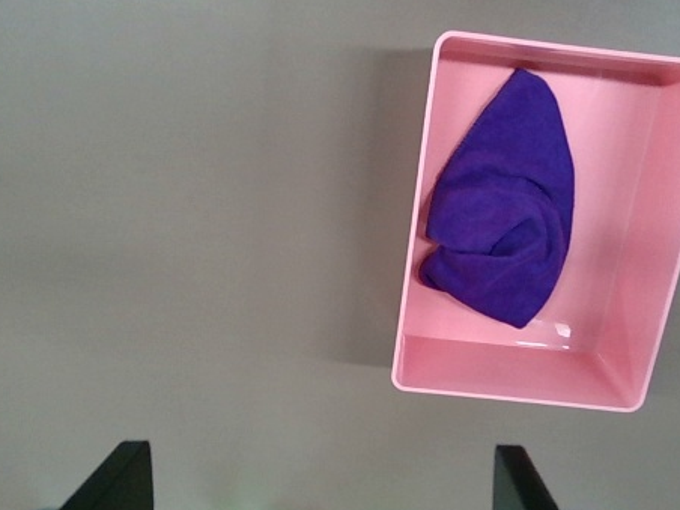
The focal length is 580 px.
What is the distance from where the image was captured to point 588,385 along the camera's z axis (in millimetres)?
571

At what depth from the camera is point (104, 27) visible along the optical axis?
1.825ft

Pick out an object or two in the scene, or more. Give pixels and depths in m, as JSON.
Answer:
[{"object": "cloth", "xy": [503, 202], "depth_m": 0.552}]

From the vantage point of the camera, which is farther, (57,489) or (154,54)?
(57,489)

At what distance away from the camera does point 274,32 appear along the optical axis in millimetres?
549

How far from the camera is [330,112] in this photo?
0.57m

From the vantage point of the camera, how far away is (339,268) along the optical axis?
621 millimetres

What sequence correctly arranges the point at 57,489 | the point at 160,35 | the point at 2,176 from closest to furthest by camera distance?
the point at 160,35
the point at 2,176
the point at 57,489

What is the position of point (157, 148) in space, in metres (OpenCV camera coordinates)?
(-0.182, -0.107, 0.590)

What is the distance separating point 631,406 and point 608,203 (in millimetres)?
201

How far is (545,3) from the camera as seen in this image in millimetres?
526

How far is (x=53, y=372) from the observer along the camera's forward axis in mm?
681

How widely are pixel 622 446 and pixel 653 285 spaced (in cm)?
24.3

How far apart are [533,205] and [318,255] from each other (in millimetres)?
224

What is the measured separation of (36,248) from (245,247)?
22.5 cm

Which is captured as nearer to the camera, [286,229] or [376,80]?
[376,80]

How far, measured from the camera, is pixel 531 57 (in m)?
0.52

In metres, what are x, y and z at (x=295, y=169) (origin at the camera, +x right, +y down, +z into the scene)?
(-0.044, -0.087, 0.590)
